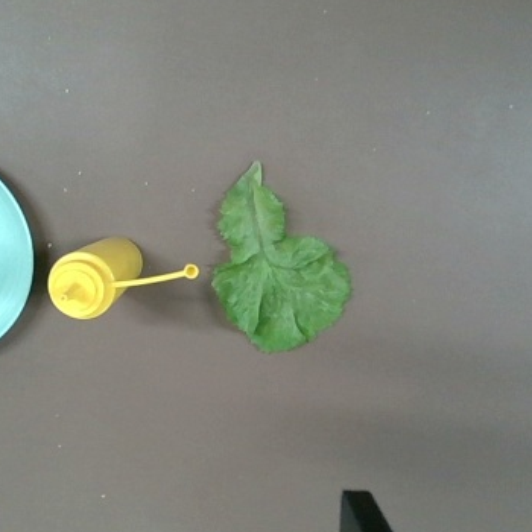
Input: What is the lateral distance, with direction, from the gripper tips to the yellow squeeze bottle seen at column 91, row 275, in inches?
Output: 2.7 inches left.
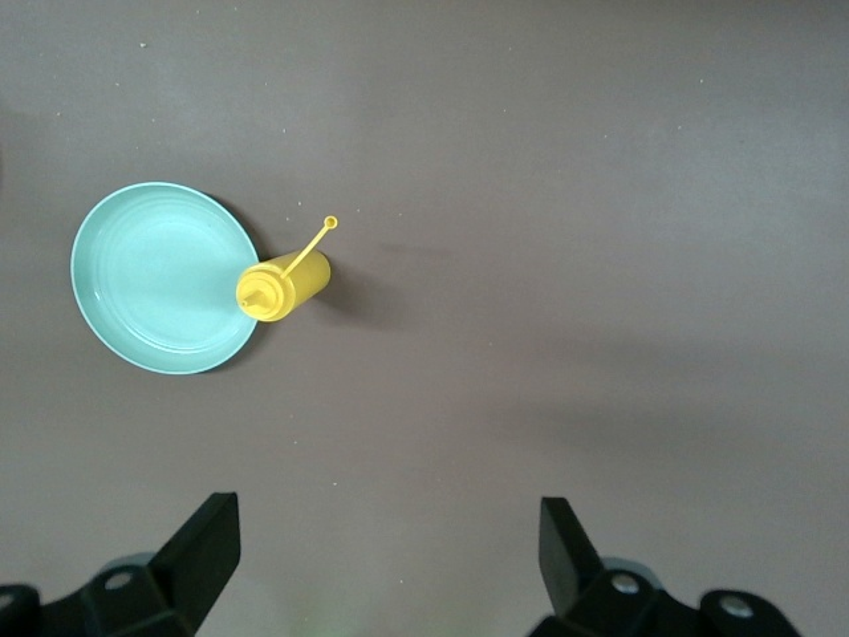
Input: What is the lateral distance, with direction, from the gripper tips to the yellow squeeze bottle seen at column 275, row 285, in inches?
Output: 4.1 inches left.
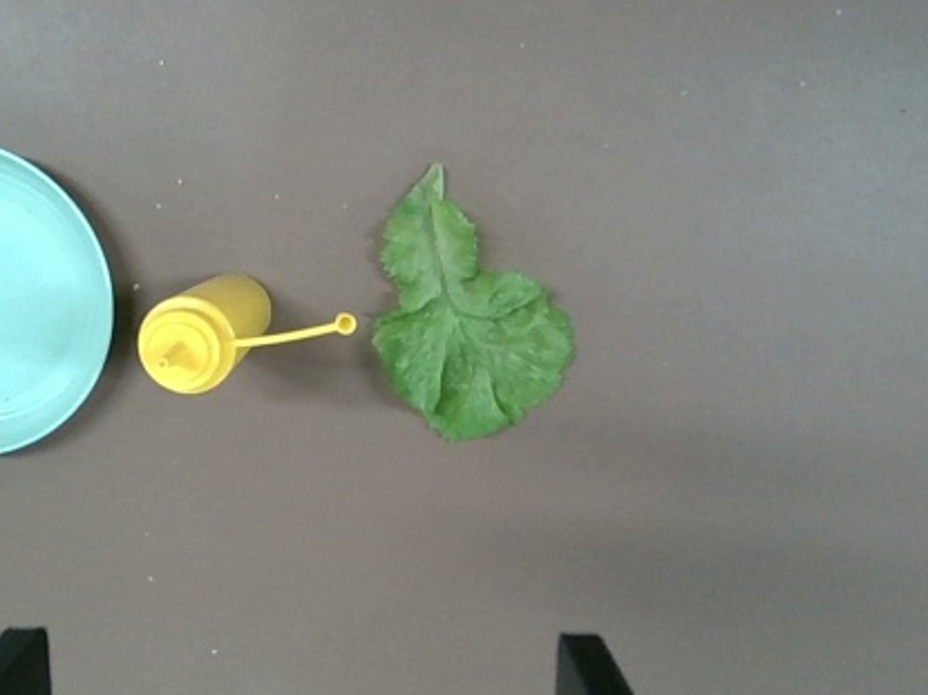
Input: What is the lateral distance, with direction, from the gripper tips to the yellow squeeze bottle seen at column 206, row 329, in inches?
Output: 2.4 inches left.
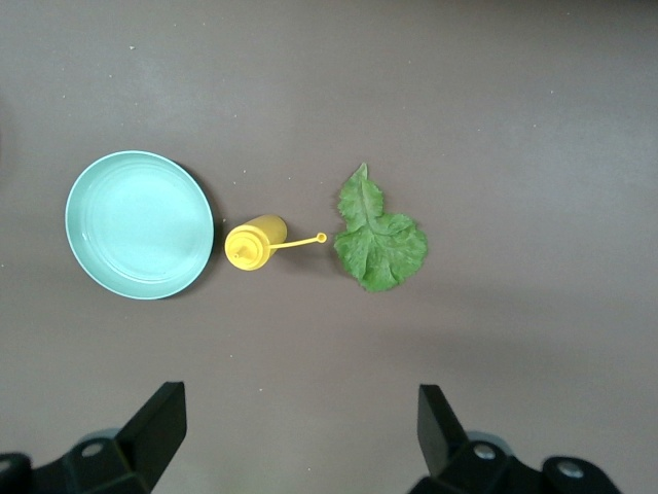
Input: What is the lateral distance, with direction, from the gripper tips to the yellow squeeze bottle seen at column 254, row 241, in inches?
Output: 2.5 inches left.
